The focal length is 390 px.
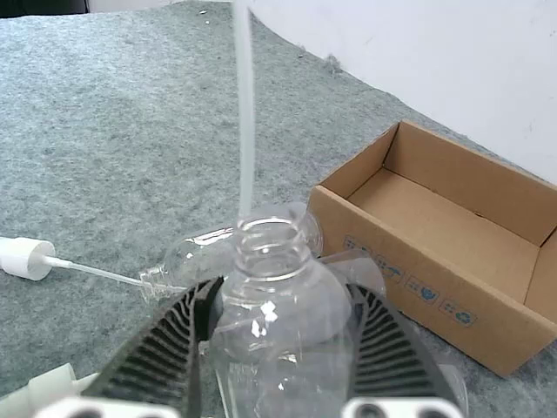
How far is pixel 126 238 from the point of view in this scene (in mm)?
266

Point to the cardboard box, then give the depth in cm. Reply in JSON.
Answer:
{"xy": [409, 279], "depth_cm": 24.1}

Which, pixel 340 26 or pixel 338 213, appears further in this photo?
pixel 340 26

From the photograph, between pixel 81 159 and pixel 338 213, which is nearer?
pixel 338 213

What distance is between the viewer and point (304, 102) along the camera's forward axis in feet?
1.523

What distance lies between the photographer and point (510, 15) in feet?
1.293

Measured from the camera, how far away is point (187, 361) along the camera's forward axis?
92mm

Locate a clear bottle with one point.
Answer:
[268, 287]

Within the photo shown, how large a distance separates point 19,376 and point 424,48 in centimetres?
48.8

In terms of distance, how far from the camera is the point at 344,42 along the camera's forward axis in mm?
542

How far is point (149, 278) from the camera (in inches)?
9.64

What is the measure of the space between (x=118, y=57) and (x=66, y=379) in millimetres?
401

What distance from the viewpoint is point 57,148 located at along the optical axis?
1.064 feet

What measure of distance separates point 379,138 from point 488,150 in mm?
194

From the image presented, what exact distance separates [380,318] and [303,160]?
0.275m

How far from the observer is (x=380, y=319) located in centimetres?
10.7

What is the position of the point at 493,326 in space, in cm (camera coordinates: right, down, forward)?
(11.5, 6.5, 22.0)

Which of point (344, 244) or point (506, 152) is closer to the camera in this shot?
point (344, 244)

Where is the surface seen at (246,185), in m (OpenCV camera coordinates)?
(-0.034, -0.020, 0.325)
